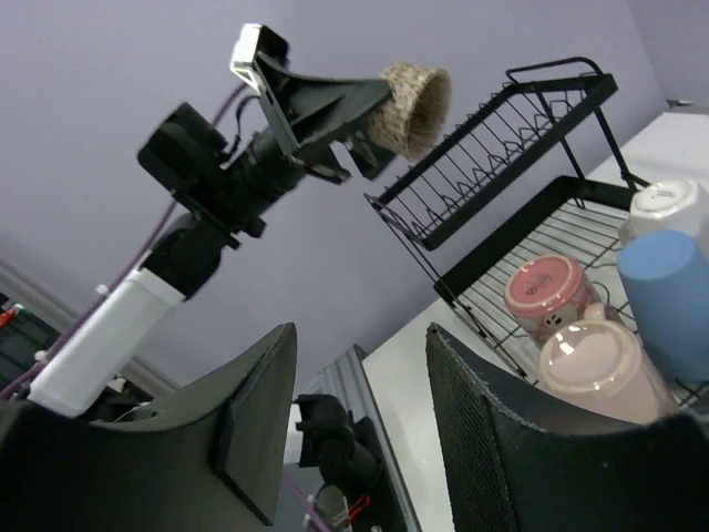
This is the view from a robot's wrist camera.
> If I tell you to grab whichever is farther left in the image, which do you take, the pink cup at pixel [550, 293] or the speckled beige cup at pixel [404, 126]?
the speckled beige cup
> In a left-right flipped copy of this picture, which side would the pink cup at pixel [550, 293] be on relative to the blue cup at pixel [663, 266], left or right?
right
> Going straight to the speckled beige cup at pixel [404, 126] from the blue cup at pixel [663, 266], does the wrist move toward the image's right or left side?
left
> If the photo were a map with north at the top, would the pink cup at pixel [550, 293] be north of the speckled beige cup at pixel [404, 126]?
no
